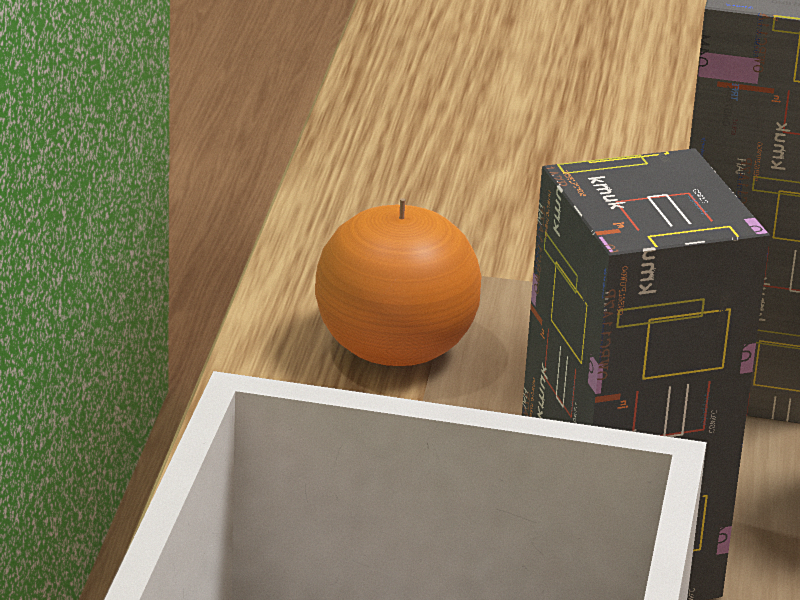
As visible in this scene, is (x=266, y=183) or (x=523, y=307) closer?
(x=523, y=307)

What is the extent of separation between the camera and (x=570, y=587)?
44.33 inches

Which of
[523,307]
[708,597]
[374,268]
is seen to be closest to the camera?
[708,597]

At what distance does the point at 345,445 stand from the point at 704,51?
0.867ft

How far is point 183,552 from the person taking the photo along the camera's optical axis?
1.053 meters

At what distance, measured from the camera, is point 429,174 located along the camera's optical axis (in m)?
1.527

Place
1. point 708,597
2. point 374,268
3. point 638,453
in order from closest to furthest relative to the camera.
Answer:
point 638,453 < point 708,597 < point 374,268

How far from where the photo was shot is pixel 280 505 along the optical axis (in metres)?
1.133

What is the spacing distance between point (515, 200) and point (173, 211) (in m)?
1.401

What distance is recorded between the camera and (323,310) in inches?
52.59

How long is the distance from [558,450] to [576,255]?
85mm

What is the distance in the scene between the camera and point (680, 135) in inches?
62.24

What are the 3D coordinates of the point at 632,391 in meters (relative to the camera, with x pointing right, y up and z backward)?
(0.095, -0.037, -1.131)

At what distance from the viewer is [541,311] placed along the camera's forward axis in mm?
1176

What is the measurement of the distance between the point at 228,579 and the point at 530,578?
126mm

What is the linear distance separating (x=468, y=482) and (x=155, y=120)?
131.0 cm

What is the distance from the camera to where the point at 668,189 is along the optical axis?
3.741ft

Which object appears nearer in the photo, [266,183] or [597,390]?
[597,390]

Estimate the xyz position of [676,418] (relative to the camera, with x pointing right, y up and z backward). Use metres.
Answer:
(0.114, -0.049, -1.146)

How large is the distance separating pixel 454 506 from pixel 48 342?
101.5cm

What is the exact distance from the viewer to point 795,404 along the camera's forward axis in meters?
1.322

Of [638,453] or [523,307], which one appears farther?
[523,307]

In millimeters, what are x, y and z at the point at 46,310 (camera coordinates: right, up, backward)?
(-264, -8, -2071)
